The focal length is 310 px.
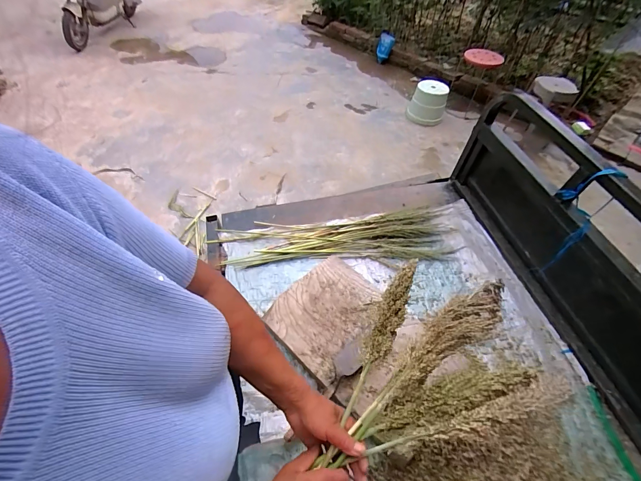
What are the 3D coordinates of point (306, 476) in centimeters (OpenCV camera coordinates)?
(-1.7, 30.1, 39.9)

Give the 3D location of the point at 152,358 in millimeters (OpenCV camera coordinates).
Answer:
(-137, 96, 256)

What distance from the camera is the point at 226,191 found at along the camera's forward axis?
197.1 cm

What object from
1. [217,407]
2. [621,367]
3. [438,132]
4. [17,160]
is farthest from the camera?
[438,132]

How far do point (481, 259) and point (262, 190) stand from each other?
1269 mm

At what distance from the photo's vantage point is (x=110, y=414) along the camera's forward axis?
222 millimetres

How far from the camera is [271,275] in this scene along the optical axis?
973 mm

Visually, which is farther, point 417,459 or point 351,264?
point 351,264

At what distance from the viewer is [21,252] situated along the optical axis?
19.2 centimetres

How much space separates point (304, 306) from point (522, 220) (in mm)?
762

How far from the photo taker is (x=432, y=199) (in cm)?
123.9

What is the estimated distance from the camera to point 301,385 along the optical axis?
1.423ft

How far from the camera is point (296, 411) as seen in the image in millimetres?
436

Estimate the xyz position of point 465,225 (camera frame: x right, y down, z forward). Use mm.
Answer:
(529, -55, 1144)

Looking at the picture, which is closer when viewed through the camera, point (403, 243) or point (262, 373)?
point (262, 373)

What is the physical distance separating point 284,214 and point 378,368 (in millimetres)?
573

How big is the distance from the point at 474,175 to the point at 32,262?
1255 mm

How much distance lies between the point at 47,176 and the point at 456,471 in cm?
86.9

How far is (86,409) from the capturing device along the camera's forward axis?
208mm

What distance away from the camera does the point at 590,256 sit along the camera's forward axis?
30.92 inches

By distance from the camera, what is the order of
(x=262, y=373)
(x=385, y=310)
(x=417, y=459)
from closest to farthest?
1. (x=262, y=373)
2. (x=385, y=310)
3. (x=417, y=459)

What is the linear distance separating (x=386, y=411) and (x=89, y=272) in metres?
0.417

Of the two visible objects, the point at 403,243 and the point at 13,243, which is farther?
the point at 403,243
